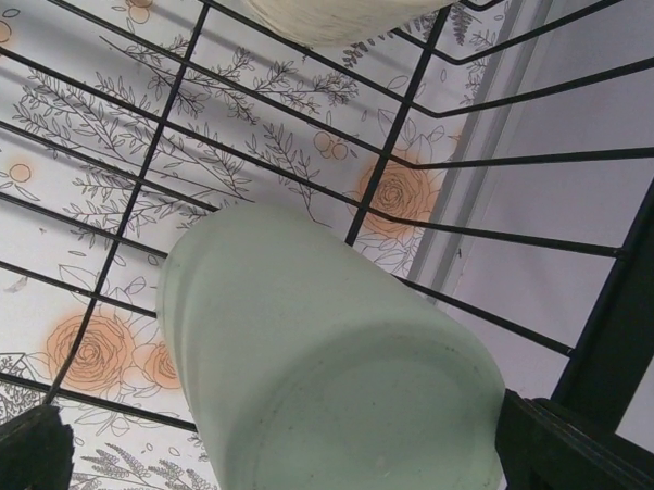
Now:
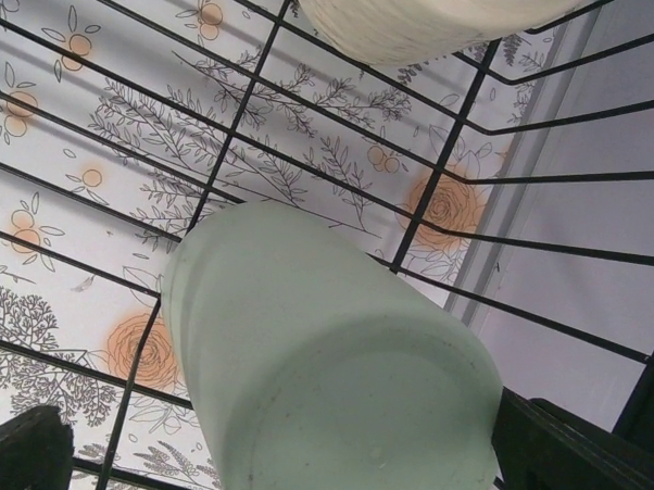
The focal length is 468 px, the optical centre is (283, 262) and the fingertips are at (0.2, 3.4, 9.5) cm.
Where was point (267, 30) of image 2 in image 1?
[197, 12]
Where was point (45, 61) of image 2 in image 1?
out of view
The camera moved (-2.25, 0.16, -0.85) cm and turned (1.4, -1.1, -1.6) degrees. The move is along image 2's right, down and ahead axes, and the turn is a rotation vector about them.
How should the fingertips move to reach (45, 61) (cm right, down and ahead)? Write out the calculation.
Same point in image 1: out of view, so can't triangulate
Depth by eye ≈ 20.6 cm
Right of the camera ≈ -10.6 cm
Down from the camera ≈ -9.0 cm
Offset = (right, down, depth) − fingertips = (-10.6, -9.0, 20.6) − (0.2, 3.4, 9.5) = (-10.8, -12.4, 11.1) cm
Between the fingers? no
